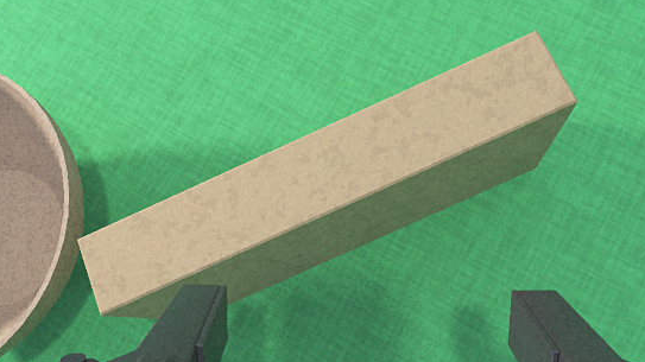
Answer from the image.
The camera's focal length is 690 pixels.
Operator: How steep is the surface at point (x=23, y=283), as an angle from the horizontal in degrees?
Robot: 0
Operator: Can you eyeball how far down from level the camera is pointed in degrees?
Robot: 75
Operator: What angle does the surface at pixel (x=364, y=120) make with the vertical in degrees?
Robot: 90
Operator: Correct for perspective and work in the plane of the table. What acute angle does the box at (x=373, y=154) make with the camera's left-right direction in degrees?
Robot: 23
